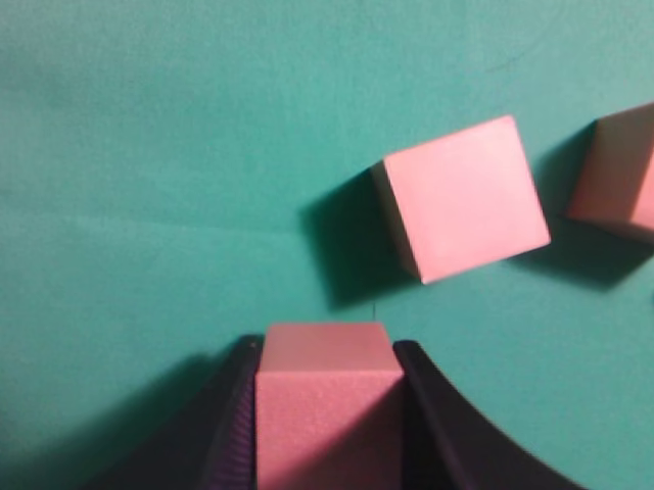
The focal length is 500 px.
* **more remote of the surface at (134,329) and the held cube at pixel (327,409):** the surface at (134,329)
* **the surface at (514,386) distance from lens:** 146 millimetres
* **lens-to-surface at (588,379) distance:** 147 millimetres
